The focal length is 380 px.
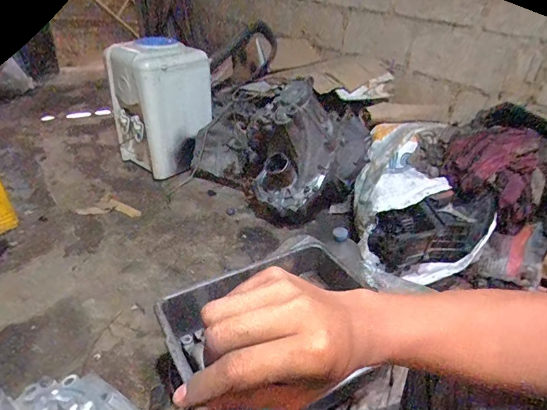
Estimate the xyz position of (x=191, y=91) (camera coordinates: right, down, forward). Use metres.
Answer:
(-0.313, -0.436, 1.461)

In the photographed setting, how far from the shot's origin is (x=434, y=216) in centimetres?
110.4

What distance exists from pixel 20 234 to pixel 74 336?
0.466 m

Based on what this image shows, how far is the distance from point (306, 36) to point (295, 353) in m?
1.910

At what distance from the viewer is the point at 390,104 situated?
1400mm

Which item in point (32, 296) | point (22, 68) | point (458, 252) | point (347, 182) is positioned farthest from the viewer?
point (22, 68)

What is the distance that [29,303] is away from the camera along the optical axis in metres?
0.999

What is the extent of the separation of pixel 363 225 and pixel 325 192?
0.243 meters

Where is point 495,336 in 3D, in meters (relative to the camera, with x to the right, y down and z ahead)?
(0.182, 0.108, 0.314)

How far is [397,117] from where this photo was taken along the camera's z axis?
1.522 metres

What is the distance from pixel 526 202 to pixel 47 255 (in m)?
1.432

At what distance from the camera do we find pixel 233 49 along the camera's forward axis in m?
1.593

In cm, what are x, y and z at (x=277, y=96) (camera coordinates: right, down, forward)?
(1.3, -31.9, 112.5)

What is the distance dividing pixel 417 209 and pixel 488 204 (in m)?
0.202

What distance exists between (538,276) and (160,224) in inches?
47.58

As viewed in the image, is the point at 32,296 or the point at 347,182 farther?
the point at 347,182

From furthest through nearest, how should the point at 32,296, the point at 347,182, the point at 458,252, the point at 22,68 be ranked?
the point at 22,68, the point at 347,182, the point at 458,252, the point at 32,296

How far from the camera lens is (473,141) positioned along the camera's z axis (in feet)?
3.796

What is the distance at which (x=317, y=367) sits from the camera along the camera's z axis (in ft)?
0.693

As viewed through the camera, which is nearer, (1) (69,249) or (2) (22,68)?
(1) (69,249)

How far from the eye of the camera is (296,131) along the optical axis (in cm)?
116.1

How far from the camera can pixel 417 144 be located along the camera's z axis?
121.7 centimetres
